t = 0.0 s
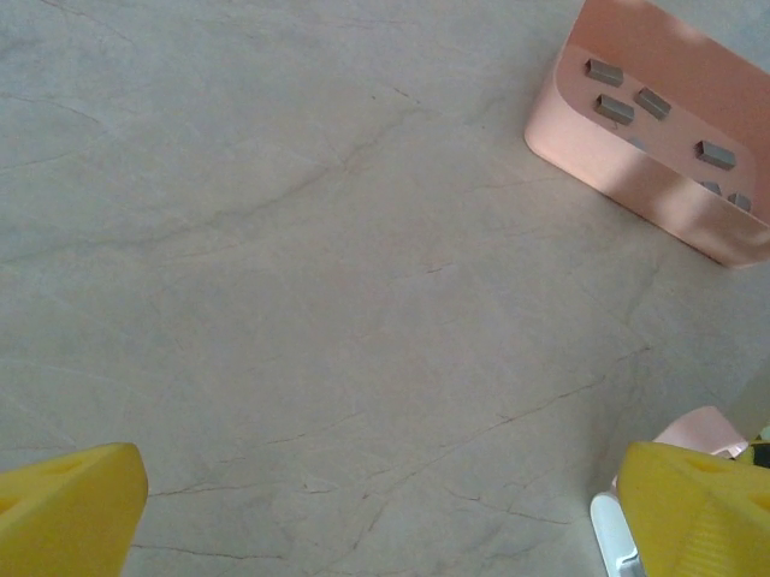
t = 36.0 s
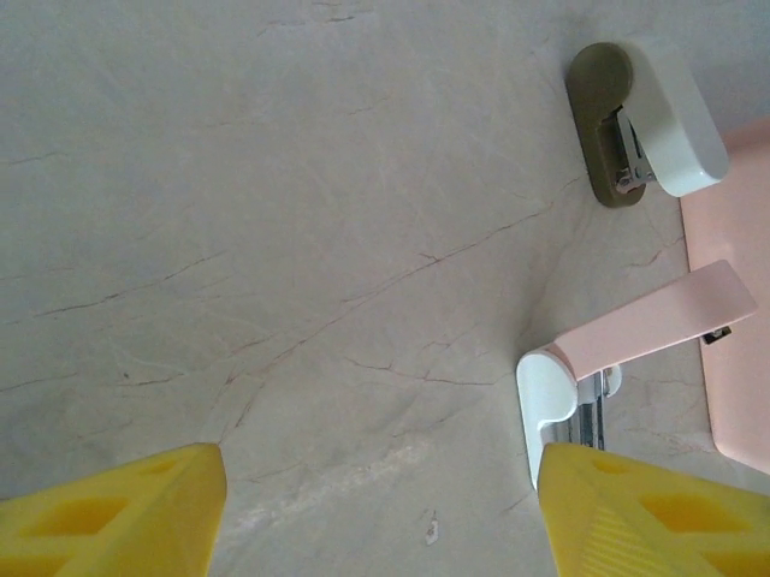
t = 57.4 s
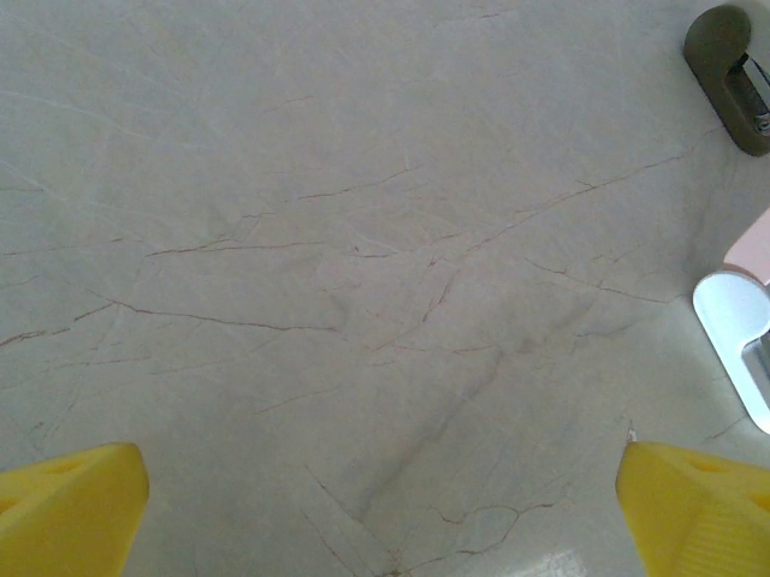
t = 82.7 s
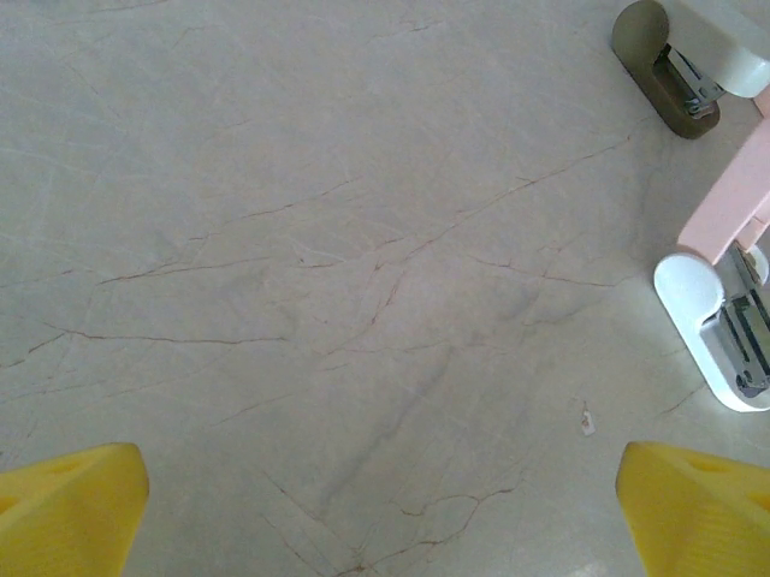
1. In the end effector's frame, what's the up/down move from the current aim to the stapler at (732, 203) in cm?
up by 3.1
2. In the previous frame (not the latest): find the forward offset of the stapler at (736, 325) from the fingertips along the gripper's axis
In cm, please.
7.3
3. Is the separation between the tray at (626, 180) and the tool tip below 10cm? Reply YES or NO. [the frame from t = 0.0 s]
NO.
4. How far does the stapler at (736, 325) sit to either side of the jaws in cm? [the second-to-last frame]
right by 12.5
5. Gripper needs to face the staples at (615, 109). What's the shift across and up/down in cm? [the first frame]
right by 15.9, up by 4.3
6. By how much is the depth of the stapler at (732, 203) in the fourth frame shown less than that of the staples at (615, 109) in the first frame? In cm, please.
16.3
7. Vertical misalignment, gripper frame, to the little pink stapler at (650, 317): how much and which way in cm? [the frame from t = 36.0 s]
up by 0.9
